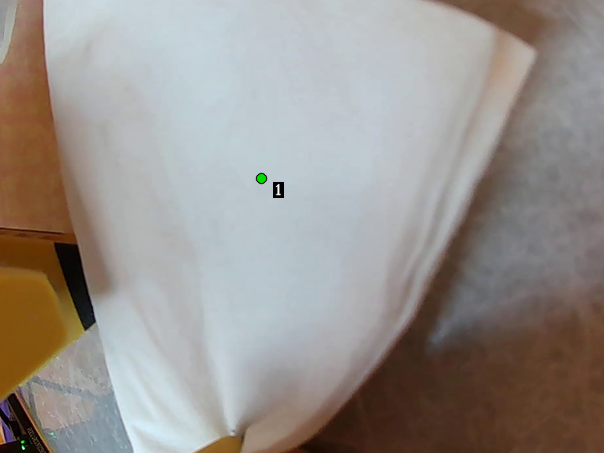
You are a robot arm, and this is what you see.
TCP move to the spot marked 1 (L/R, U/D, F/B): 1 mm to the right / 58 mm up / 12 mm forward.
